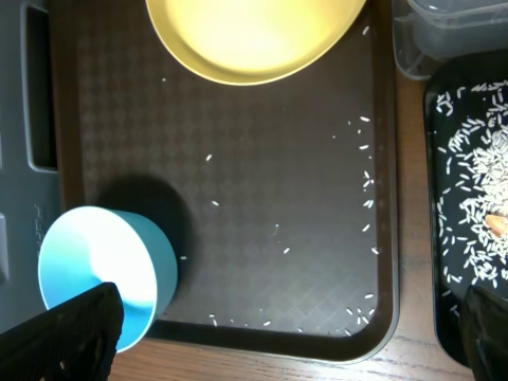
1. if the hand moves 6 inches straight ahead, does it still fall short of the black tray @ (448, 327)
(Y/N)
N
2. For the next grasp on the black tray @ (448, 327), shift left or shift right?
Right!
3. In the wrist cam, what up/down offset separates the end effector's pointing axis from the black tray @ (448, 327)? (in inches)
Go 4.6 inches down.
